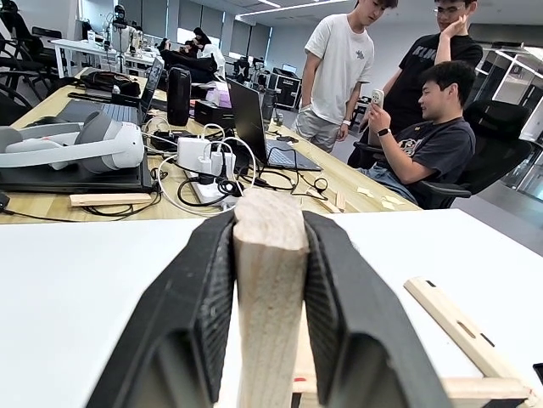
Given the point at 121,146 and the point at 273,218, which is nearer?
the point at 273,218

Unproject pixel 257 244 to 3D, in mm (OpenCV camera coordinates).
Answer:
(-4, 9, 74)

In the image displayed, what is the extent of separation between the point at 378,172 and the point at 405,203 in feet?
1.657

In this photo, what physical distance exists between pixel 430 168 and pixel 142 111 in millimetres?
1284

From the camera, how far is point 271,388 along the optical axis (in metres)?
0.102

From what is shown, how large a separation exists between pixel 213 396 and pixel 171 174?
673mm

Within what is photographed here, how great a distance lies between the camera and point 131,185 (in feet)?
1.768

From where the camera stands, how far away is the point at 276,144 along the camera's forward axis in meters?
1.194

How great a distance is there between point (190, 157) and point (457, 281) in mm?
659

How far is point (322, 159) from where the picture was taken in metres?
1.165

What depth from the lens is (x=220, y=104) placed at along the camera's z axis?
1173 millimetres

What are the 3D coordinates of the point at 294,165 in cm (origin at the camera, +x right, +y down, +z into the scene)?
(9.1, -17.5, 96.3)

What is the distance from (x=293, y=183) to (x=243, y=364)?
74.6 centimetres

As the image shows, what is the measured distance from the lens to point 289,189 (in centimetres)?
77.8

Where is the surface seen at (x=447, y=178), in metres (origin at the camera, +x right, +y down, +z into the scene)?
(0.819, -0.151, 1.189)

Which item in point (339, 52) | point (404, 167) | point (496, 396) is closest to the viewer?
point (496, 396)

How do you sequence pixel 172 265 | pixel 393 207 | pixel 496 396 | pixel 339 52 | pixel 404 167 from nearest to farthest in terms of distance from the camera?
pixel 172 265
pixel 496 396
pixel 393 207
pixel 404 167
pixel 339 52

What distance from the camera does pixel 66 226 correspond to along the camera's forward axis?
1.390 feet

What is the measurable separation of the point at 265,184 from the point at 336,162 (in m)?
0.538

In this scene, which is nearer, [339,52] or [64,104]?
[64,104]

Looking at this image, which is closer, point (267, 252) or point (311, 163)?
point (267, 252)

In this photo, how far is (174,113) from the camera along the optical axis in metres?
1.056

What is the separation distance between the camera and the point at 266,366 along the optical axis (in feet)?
0.316
